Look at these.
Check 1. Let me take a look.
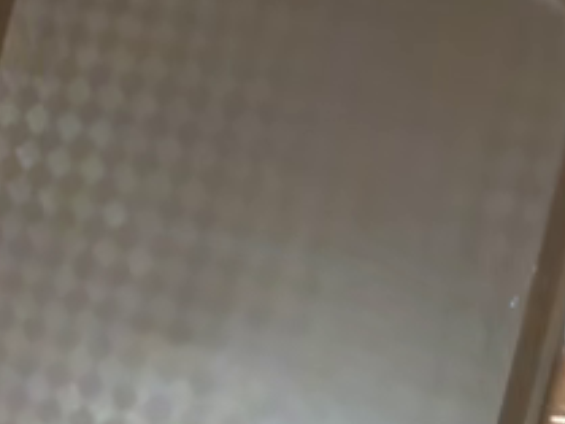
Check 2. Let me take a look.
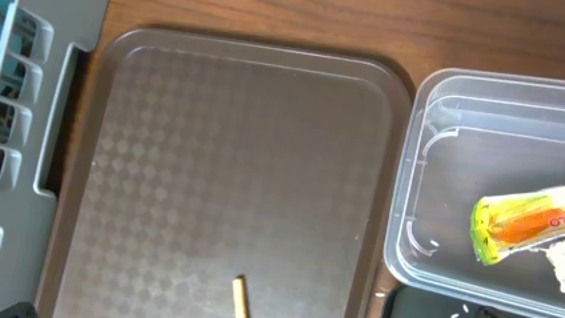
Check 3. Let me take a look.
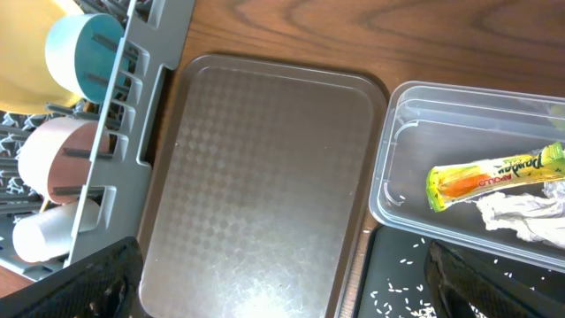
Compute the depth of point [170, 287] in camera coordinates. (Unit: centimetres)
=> 41.4
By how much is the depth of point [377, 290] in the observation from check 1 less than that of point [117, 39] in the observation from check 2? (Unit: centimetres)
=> 5.9
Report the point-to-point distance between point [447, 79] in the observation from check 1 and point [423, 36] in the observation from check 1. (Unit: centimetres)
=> 2.2
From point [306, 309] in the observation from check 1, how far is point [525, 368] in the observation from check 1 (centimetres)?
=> 9.5
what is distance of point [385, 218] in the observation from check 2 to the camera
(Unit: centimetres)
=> 36.1
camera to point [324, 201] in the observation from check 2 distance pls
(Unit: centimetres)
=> 37.3
